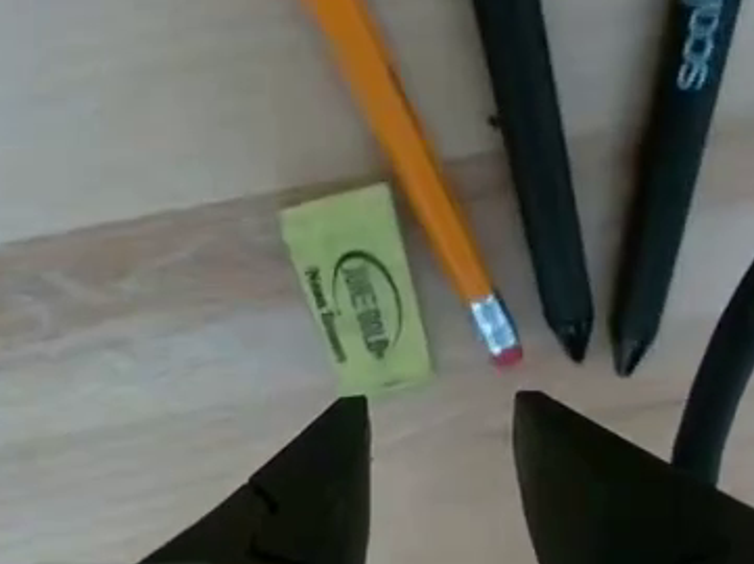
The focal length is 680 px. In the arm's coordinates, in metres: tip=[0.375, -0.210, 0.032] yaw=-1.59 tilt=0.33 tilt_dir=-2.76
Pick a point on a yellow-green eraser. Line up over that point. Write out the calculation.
Yellow-green eraser: pixel (356, 291)
Going straight down, the gripper lands at: (410, 324)
Error right in the picture ~ -0.010 m
Error up in the picture ~ 0.009 m
Picture right, in the arm's axes = (cos(yaw), sin(yaw)) = (cos(-1.59), sin(-1.59)) = (-0.019, -1.000)
Picture up, in the arm's axes = (-sin(yaw), cos(yaw)) = (1.000, -0.019)
Move = error right * picture right + error up * picture up = -0.010 * (-0.019, -1.000) + 0.009 * (1.000, -0.019) = (0.009, 0.010) m
Target = tip + move = (0.375, -0.210) + (0.009, 0.010) = (0.384, -0.200) m
Length of the move = sqrt(0.009**2 + 0.010**2) = 0.013 m
Lined up before moving (within 0.02 m)? 0.013 < 0.02, so yes
